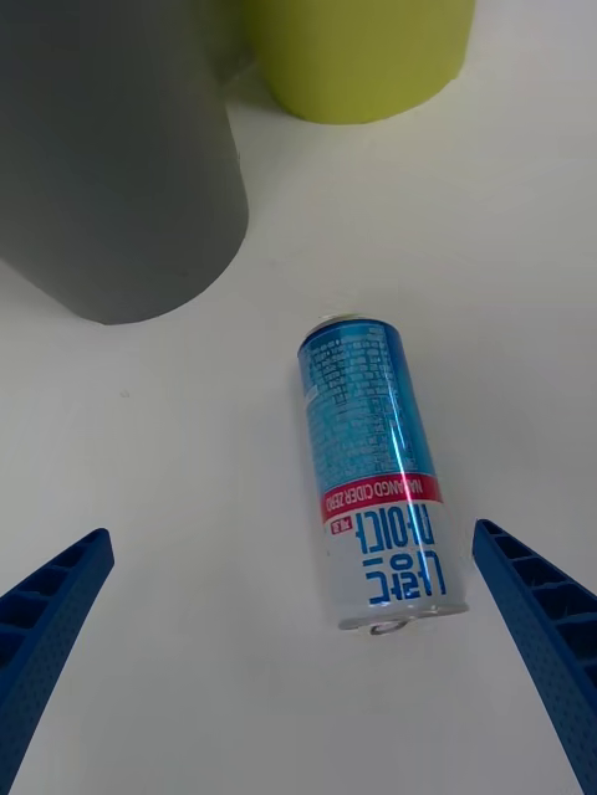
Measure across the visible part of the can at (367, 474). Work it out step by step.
True size ≈ 5.2 cm
Endpoints: (313, 482), (433, 466)
Apparent size = √((433 − 313)² + (482 − 466)²) = 121 px
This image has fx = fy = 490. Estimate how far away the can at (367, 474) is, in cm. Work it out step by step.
Distance from the camera = focal length × true size ÷ apparent size = 490 × 5.2 ÷ 121 = 21.1 cm
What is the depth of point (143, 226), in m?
0.256
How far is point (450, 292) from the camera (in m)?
0.281
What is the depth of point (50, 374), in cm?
32.1
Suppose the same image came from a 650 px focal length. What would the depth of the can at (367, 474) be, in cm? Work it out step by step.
Distance from the camera = focal length × true size ÷ apparent size = 650 × 5.2 ÷ 121 = 27.9 cm
